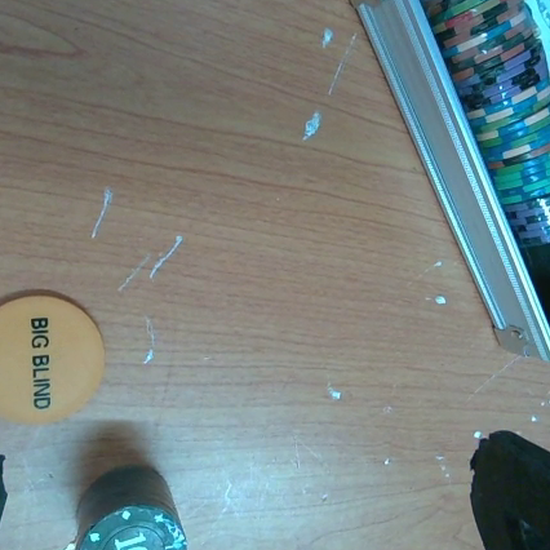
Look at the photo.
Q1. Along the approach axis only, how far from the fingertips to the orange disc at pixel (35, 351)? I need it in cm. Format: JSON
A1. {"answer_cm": 8.6}

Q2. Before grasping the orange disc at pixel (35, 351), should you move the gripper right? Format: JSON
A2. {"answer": false}

